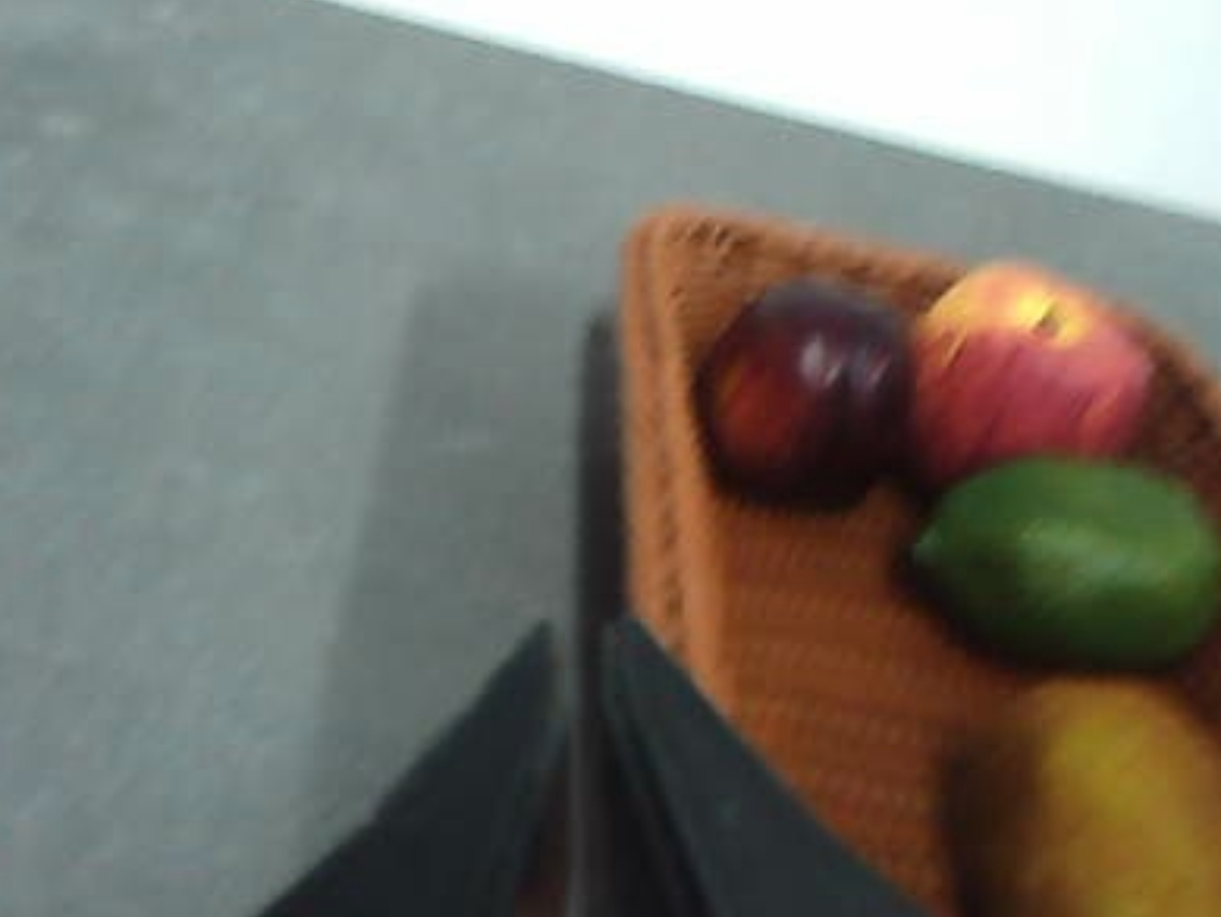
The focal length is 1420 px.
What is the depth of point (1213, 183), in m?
0.785
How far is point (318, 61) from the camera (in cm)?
65.6
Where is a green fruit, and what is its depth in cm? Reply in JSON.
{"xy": [1068, 560], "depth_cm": 36.4}
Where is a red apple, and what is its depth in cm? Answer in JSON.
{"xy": [1027, 368], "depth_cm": 40.5}
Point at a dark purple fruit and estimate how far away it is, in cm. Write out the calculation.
Position in the image: (808, 390)
Edge pixels: (803, 281), (803, 507)
Size in pixels = 507 − 281 = 226 px
Physical size ≈ 6.6 cm
Depth = focal length × physical size / size in pixels = 1420 × 6.6 / 226 = 41.5 cm
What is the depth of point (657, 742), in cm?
9.8
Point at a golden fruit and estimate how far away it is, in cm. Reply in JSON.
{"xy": [1118, 846], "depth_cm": 27.9}
